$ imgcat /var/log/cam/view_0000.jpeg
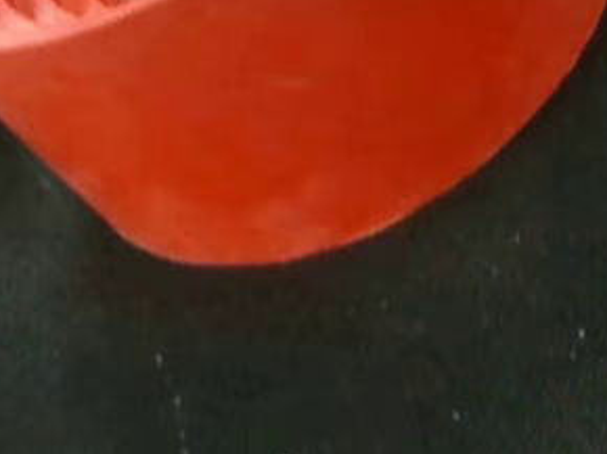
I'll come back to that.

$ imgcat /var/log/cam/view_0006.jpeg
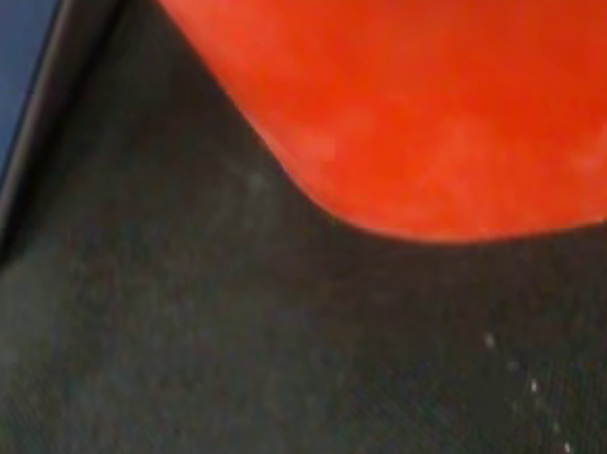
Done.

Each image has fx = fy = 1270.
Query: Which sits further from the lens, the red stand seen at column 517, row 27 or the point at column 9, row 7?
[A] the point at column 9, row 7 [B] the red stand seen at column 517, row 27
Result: [A] the point at column 9, row 7
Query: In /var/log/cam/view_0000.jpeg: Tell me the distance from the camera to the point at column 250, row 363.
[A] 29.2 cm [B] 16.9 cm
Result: [B] 16.9 cm
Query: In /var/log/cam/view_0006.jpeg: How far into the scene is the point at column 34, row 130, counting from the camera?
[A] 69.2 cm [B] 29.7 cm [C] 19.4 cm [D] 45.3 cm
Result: [C] 19.4 cm
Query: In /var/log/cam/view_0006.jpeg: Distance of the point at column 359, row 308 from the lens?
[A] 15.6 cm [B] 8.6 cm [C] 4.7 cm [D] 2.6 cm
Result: [A] 15.6 cm
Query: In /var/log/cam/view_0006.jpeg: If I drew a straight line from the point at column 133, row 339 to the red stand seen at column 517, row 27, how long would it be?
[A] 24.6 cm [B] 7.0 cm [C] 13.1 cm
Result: [B] 7.0 cm
